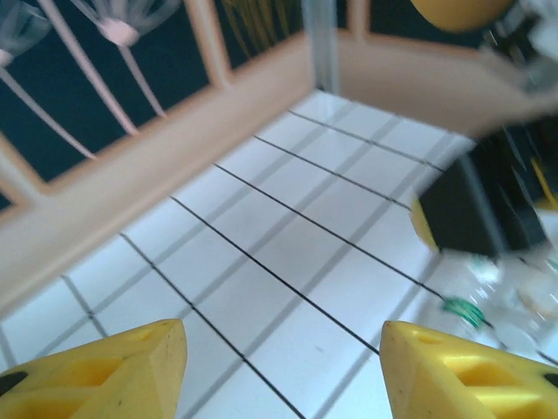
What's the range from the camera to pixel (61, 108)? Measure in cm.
It's 45.2 centimeters away.
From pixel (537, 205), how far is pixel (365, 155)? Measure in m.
~0.432 meters
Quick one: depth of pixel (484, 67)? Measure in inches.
Close to 21.7 inches.
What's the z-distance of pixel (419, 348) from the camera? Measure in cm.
The depth is 7.3 centimeters.
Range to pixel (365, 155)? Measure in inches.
Somewhere near 22.9 inches.
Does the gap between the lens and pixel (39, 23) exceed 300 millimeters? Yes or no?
yes
